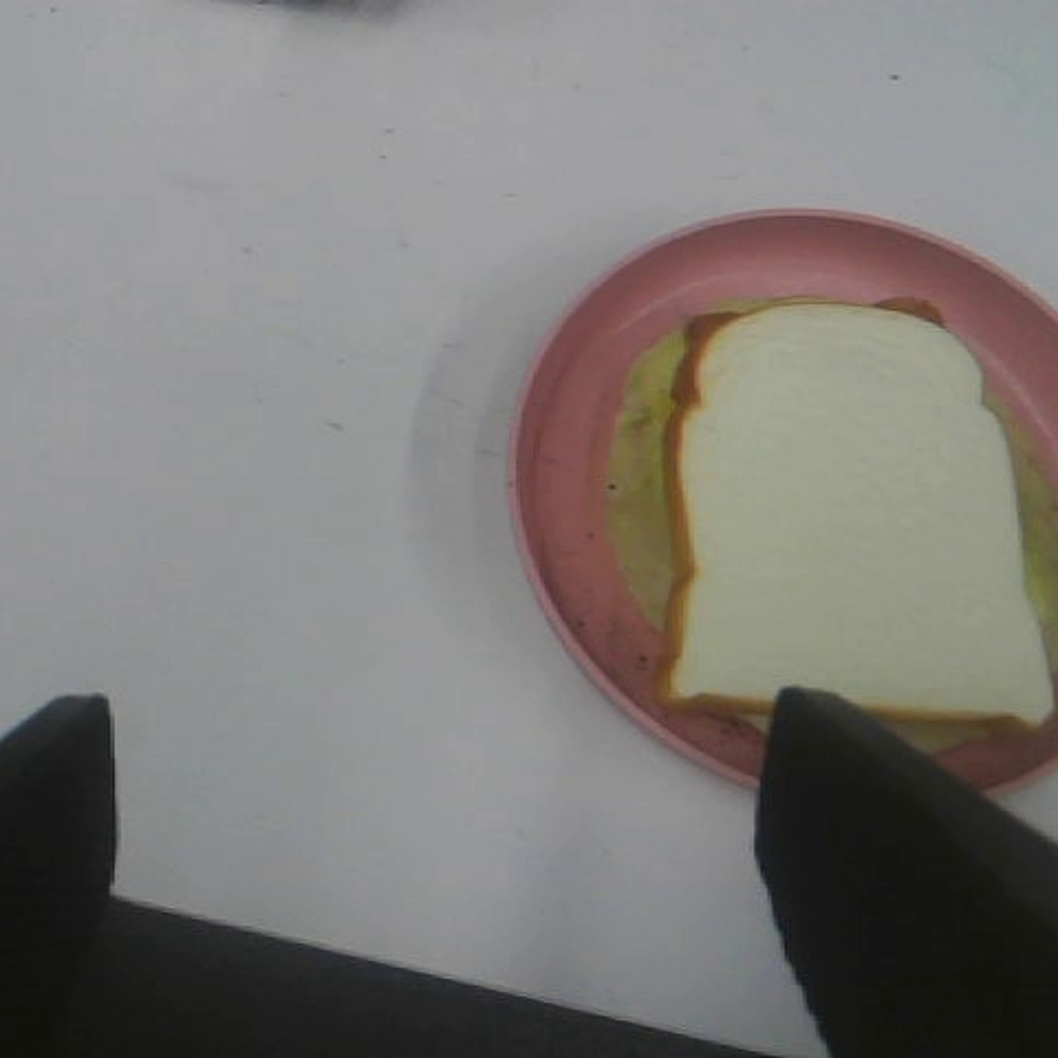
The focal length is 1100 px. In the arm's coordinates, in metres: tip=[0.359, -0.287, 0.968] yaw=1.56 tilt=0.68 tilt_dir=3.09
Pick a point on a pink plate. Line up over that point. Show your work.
Pink plate: at (1043, 369)
Going straight down, the gripper lands at: (396, 817)
Error right in the image ≈ 0.224 m
Error up in the image ≈ 0.149 m
Image right, in the arm's axes = (cos(yaw), sin(yaw)) = (cos(1.56), sin(1.56)) = (0.011, 1.000)
Image up, in the arm's axes = (-sin(yaw), cos(yaw)) = (-1.000, 0.011)
Move = error right · image right + error up · image up = 0.224 · (0.011, 1.000) + 0.149 · (-1.000, 0.011) = (-0.147, 0.226) m
Goal = tip + move = (0.359, -0.287) + (-0.147, 0.226) = (0.212, -0.061) m
Distance to move = √((-0.147)² + 0.226²) = 0.270 m
Lined up already (within 0.02 m)? 0.270 ≥ 0.02, so no
